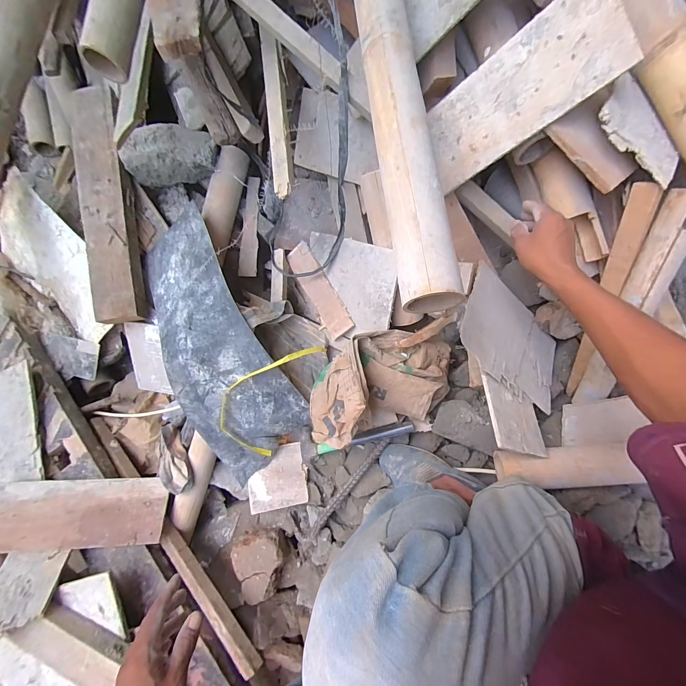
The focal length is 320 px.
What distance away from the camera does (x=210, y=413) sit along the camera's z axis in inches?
24.43

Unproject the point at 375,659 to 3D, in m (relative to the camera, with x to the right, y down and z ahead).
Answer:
(0.017, 0.164, 0.165)

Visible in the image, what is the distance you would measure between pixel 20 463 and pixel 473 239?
104.0 cm

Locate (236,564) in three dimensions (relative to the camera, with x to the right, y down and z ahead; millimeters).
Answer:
(-223, 466, 668)

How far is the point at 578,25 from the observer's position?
1.271 ft

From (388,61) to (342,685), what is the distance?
573mm

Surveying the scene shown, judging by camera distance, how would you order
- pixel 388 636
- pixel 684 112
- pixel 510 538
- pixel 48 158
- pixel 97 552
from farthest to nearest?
pixel 48 158, pixel 97 552, pixel 684 112, pixel 510 538, pixel 388 636

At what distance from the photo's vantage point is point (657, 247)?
437mm

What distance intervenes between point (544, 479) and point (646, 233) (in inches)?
15.32

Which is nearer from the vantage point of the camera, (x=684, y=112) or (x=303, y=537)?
(x=684, y=112)

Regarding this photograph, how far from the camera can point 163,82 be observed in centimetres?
79.6

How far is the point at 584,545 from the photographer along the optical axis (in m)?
0.35

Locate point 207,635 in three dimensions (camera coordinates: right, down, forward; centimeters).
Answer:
(-25.6, 55.5, 60.3)

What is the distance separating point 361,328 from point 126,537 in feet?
2.08

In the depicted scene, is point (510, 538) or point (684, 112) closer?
point (510, 538)

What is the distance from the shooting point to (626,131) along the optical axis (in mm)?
410

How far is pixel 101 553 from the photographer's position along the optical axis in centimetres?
63.4

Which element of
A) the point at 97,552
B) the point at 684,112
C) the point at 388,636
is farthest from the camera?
the point at 97,552

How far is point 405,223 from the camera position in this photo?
337 millimetres

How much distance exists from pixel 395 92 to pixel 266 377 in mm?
476

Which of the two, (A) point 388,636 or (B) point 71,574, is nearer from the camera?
(A) point 388,636

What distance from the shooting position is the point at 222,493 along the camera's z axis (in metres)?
0.76

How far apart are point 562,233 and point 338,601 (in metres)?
0.48
